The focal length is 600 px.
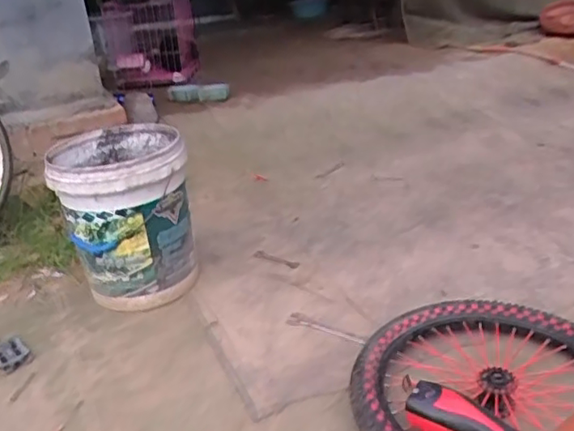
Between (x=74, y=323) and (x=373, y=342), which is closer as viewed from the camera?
(x=373, y=342)

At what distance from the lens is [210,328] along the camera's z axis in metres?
1.35

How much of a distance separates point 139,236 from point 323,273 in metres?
0.45

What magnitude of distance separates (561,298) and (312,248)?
65.7 cm

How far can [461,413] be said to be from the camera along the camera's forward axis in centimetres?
91.5

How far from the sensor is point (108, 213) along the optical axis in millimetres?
1321

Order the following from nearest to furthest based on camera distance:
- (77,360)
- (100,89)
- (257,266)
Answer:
(77,360) → (257,266) → (100,89)

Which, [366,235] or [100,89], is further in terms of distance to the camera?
[100,89]

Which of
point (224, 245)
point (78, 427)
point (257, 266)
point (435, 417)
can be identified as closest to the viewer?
point (435, 417)

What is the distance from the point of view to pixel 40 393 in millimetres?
1191

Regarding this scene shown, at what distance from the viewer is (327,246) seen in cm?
163.3

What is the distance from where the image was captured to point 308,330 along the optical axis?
1.29 meters

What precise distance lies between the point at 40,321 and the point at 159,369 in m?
0.36

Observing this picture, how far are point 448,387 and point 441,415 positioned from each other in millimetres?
85

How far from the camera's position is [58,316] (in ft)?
4.62

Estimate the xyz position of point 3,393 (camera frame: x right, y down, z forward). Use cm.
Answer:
(-55.2, 34.7, 120.2)

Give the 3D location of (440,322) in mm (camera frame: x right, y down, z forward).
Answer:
(305, 211, 1178)

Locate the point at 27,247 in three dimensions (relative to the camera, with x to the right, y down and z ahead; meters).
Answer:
(-0.749, 0.093, 1.781)

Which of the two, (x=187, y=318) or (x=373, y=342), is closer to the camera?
(x=373, y=342)

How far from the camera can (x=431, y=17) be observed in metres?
2.52

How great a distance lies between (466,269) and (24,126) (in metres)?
1.44

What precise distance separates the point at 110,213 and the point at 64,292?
11.72 inches

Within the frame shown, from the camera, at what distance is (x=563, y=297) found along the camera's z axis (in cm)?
123.3
